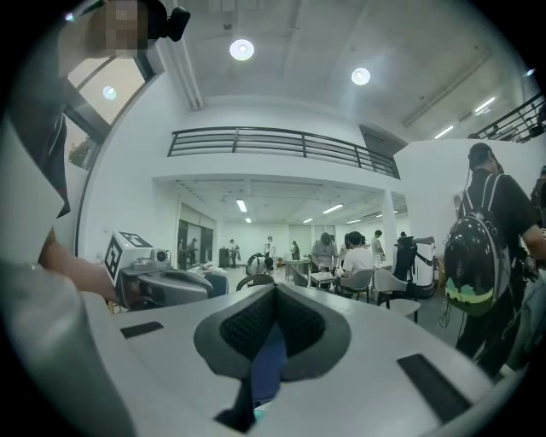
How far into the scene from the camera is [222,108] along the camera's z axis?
10.014 ft

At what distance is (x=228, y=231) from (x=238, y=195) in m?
2.540

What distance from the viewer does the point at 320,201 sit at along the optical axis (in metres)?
4.591

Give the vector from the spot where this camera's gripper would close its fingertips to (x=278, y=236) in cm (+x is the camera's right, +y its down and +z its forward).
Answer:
(21.2, 87.9, 608.4)

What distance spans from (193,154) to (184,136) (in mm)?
931

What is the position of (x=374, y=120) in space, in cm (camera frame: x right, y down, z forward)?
(377.3, -366.9, 345.3)

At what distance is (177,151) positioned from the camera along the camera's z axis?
102.20 inches

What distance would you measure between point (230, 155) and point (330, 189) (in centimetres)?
293.6

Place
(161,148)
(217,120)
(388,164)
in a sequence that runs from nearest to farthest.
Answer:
(161,148)
(217,120)
(388,164)

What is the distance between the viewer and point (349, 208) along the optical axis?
5409 mm

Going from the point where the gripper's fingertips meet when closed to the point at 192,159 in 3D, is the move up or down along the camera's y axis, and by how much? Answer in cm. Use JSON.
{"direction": "up", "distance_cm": 133.7}

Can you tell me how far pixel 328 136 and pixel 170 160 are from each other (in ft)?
13.905

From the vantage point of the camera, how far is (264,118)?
3120 millimetres

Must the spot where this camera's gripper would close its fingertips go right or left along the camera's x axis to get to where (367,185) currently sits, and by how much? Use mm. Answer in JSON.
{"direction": "right", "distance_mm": 2367}

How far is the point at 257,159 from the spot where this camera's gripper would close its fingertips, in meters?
2.765

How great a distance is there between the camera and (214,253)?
18.680 ft

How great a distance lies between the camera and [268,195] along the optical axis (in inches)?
162.47

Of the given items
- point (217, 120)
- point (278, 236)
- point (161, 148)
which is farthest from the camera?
point (278, 236)

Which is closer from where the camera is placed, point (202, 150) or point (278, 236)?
point (202, 150)

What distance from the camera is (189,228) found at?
14.092 ft

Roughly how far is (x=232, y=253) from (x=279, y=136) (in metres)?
5.137

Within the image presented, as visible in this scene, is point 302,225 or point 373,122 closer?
point 373,122

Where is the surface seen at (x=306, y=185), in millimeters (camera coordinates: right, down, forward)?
(896, -887, 3456)

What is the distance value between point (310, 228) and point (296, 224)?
2.469 ft

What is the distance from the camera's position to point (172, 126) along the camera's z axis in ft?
8.179

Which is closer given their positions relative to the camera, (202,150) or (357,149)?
(202,150)

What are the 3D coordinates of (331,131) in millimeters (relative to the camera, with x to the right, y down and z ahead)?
(1753, -2636, 3346)
